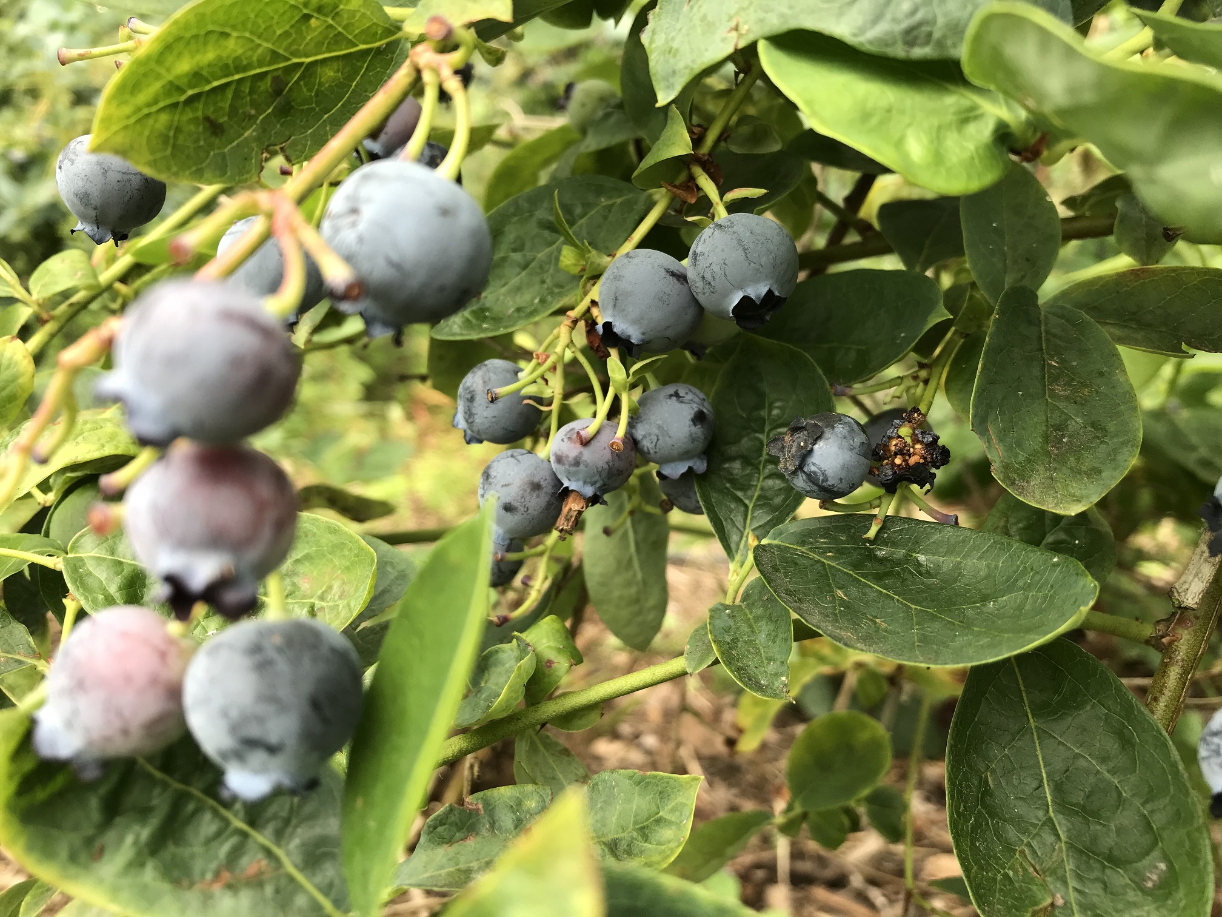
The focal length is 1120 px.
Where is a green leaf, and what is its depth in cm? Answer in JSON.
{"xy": [929, 604], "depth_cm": 15.0}
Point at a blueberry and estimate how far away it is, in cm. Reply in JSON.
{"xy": [202, 363], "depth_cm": 9.2}
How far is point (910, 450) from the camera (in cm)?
16.6
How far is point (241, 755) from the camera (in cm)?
10.8
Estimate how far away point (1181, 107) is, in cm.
11.8
